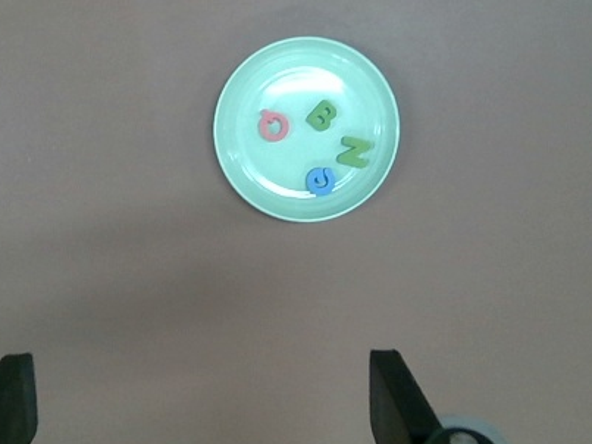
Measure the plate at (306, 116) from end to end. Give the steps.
Physical span ≈ 19.9 cm
Endpoints: (213, 129), (398, 129)
Span in the image = 398 − 213 = 185 px
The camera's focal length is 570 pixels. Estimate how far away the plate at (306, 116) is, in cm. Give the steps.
Depth = focal length × physical span ÷ span in the image = 570 × 19.9 ÷ 185 = 61.3 cm
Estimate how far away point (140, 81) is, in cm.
63.7
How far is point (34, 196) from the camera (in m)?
0.654
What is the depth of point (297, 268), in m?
0.644
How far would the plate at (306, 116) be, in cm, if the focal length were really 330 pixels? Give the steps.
Depth = focal length × physical span ÷ span in the image = 330 × 19.9 ÷ 185 = 35.5 cm
